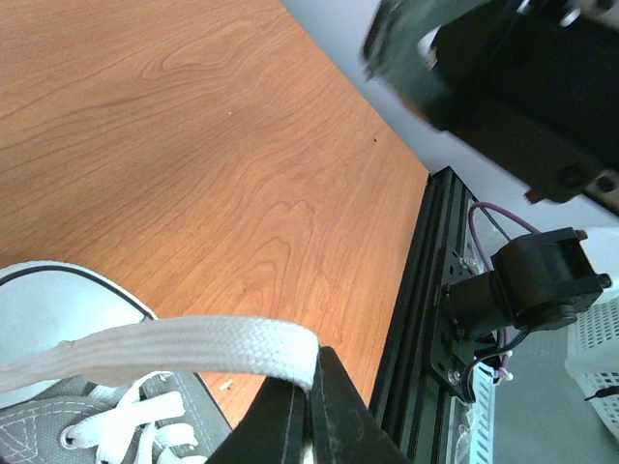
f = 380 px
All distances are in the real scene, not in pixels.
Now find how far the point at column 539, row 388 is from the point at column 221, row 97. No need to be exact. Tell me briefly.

~549 millimetres

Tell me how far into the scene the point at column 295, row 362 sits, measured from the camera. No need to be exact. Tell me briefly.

Close to 76 millimetres.

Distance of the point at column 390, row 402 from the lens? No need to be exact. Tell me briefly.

Roughly 330 millimetres from the viewpoint.

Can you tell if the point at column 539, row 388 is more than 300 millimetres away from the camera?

yep

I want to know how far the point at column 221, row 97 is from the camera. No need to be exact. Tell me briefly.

Somewhere near 365 millimetres.

